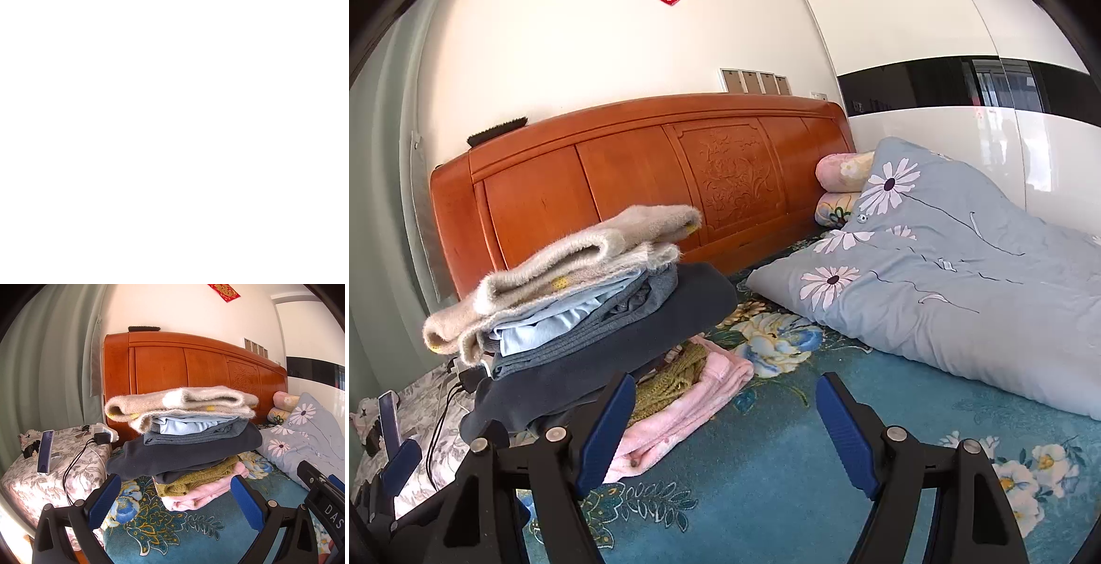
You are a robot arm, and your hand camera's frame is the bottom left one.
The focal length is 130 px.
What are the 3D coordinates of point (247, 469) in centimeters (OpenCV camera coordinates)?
(24.4, 11.8, 38.7)

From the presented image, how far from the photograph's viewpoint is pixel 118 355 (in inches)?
20.67

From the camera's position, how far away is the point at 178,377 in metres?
0.63

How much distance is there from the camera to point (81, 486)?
0.29m

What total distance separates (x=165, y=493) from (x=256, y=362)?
1.10m

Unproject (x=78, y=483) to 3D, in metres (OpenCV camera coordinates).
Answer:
(-0.271, 0.139, 0.287)

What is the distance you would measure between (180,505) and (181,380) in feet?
1.86

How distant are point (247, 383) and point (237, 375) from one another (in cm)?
11.4

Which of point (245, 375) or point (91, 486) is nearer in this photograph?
point (91, 486)

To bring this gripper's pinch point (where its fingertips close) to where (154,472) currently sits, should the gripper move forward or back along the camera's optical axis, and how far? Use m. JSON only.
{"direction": "forward", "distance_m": 0.113}

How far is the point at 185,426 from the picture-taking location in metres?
0.24

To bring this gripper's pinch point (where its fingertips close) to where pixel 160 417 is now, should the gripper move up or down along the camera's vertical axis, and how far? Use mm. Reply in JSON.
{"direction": "up", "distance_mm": 65}

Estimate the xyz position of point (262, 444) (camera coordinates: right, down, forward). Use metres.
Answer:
(0.382, 0.042, 0.483)

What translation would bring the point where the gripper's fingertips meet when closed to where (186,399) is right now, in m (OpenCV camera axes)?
(0.020, -0.090, 0.073)

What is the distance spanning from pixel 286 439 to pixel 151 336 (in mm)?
889

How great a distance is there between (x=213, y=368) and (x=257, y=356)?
539mm

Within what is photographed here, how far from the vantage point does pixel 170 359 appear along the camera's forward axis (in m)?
0.60

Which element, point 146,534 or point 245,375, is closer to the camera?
point 146,534

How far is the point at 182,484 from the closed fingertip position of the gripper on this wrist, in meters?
0.18

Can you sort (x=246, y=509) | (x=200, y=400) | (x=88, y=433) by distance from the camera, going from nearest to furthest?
1. (x=246, y=509)
2. (x=200, y=400)
3. (x=88, y=433)

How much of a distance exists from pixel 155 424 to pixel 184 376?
0.50 metres

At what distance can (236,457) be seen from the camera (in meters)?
0.36

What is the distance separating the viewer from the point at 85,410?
67.6 cm

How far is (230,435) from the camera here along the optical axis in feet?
0.87

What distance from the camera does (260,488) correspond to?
34.0 cm

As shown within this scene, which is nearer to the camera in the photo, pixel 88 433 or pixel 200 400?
pixel 200 400

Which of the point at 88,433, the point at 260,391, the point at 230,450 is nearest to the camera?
the point at 230,450
